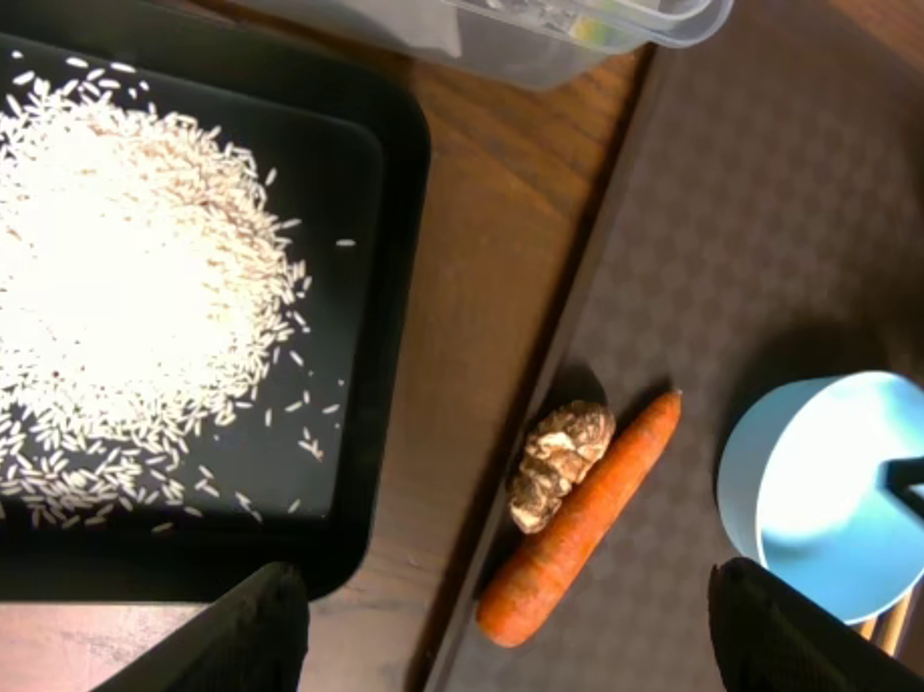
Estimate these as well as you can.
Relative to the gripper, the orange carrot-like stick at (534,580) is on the right.
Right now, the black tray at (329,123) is 21 cm from the gripper tips.
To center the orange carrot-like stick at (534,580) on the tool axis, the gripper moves 1 cm right and 13 cm down.
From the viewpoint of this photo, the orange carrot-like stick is 27 cm away.
